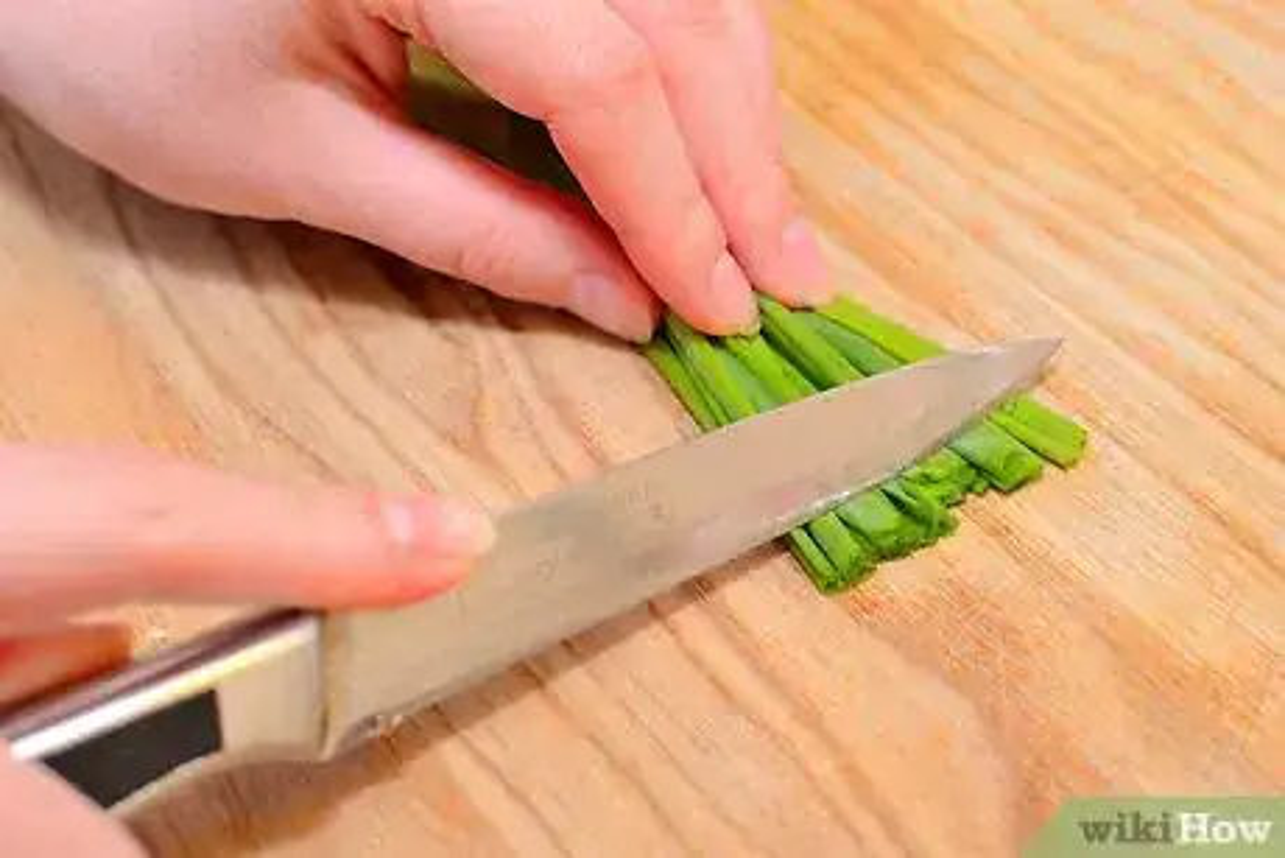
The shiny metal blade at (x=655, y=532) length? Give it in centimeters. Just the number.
11
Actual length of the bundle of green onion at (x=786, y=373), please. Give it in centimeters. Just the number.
11
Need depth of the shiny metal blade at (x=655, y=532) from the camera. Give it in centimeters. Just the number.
39
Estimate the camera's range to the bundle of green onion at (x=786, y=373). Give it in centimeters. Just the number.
43
